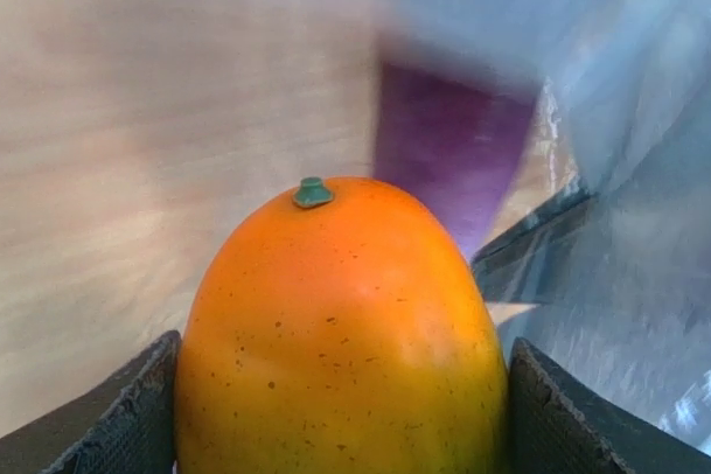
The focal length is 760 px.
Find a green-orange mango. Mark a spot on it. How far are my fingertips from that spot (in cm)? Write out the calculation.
Where the fingertips would meet: pixel (351, 361), depth ≈ 14.9 cm
Green-orange mango: pixel (342, 363), depth ≈ 12.0 cm
Forward = object depth − fingertip depth = 12.0 − 14.9 = -2.9 cm
Right of the fingertips ≈ -0.1 cm
Down from the fingertips ≈ -0.3 cm
Straight-line distance = √(forward² + right² + down²) = √((-2.9)² + (-0.1)² + (-0.3)²) = 2.9 cm
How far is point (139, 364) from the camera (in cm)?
13.0
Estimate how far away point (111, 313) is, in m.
0.28
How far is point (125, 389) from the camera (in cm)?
11.6
